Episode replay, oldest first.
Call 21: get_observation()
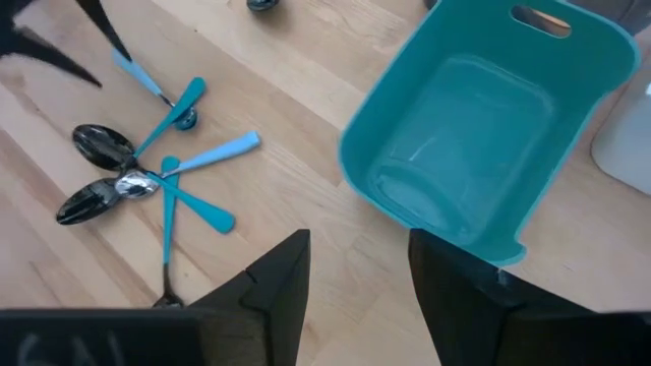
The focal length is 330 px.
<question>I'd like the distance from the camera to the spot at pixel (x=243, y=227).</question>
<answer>I'd estimate 32 cm.</answer>
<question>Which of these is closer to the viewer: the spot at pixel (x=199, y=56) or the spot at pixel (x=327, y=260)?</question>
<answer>The spot at pixel (x=327, y=260), I think.</answer>
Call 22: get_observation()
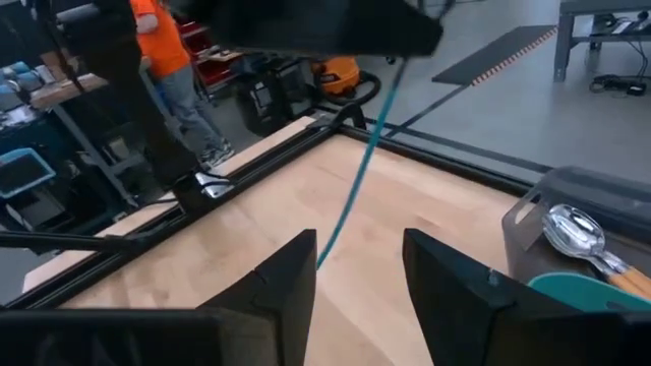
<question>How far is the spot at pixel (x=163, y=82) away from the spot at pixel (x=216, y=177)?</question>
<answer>Approximately 231 cm.</answer>
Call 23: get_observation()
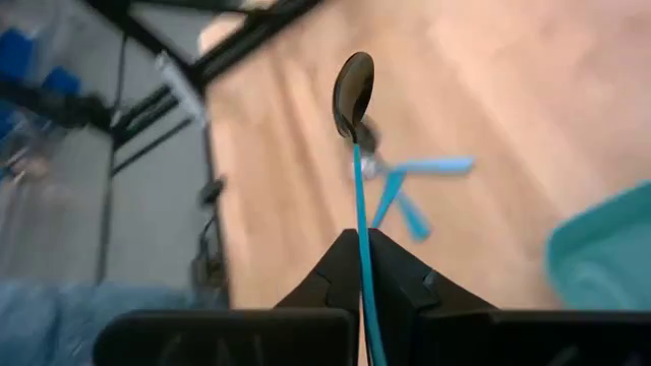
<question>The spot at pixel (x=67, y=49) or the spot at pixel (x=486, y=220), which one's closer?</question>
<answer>The spot at pixel (x=486, y=220), I think.</answer>
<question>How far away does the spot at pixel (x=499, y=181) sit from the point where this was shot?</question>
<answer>I'd estimate 37 cm.</answer>
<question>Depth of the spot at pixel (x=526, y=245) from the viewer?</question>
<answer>33 cm, roughly.</answer>
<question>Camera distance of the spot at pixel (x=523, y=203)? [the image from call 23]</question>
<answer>35 cm or so.</answer>
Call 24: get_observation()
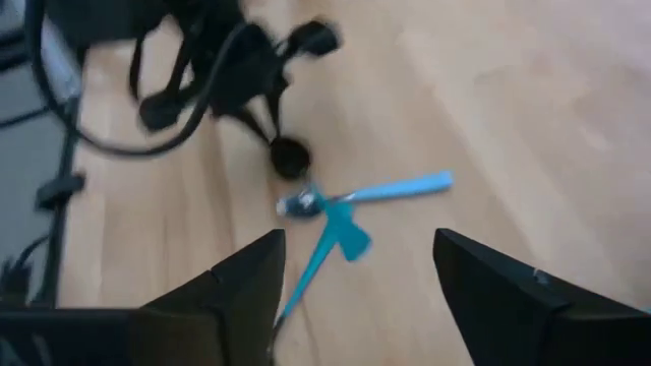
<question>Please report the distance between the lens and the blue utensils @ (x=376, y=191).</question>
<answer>Depth: 30 cm.</answer>
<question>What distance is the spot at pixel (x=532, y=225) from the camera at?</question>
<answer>About 27 cm from the camera.</answer>
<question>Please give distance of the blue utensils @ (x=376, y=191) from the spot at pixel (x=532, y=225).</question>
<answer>Somewhere around 13 cm.</answer>
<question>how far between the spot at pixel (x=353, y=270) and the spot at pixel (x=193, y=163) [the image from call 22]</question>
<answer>I'd say 38 cm.</answer>
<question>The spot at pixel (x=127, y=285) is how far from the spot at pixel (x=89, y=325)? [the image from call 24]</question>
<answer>Around 33 cm.</answer>
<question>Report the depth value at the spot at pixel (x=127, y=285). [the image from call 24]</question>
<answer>31 cm, roughly.</answer>
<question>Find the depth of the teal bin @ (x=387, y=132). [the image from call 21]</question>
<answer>Its depth is about 31 cm.</answer>
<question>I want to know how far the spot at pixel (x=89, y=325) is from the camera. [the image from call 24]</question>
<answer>About 4 cm.</answer>
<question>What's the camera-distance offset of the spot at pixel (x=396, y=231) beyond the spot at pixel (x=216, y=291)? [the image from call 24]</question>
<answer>By about 22 cm.</answer>
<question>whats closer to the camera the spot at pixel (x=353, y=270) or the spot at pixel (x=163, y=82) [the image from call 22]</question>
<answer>It's the spot at pixel (x=353, y=270).</answer>
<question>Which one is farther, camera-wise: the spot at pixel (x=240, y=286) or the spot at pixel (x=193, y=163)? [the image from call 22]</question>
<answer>The spot at pixel (x=193, y=163) is the more distant one.</answer>
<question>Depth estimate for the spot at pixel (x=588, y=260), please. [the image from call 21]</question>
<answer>Looks like 27 cm.</answer>
